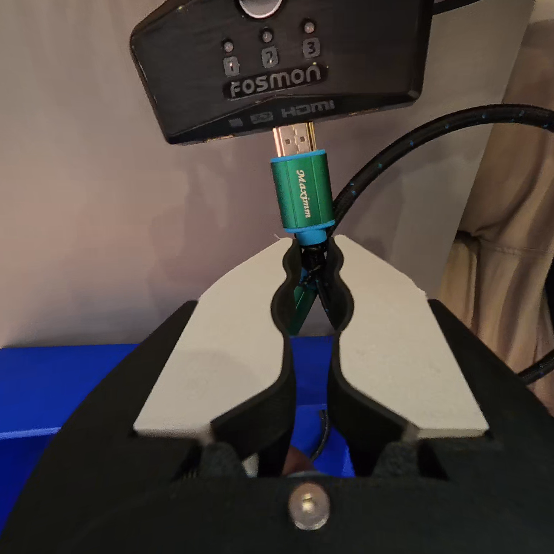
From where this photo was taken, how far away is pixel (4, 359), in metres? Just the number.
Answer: 0.263
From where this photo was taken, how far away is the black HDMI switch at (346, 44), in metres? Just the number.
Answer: 0.099
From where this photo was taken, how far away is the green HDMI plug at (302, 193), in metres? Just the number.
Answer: 0.119
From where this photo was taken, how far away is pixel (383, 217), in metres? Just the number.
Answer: 0.275
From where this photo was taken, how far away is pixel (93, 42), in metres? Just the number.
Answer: 0.216
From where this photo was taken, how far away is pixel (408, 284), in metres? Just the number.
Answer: 0.096
